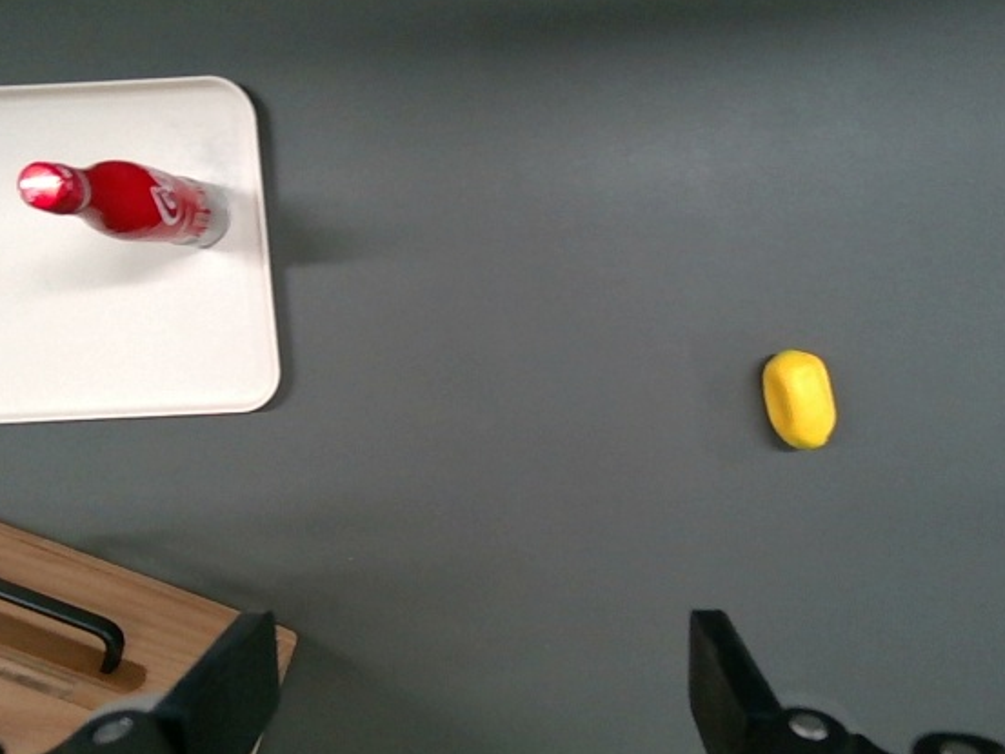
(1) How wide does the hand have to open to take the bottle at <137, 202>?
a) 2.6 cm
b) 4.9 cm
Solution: b
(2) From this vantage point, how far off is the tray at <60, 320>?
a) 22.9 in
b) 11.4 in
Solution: a
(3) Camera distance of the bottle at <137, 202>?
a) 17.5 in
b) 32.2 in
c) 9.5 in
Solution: a
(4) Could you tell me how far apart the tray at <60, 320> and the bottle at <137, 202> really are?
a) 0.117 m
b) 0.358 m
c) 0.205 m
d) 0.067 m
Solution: c
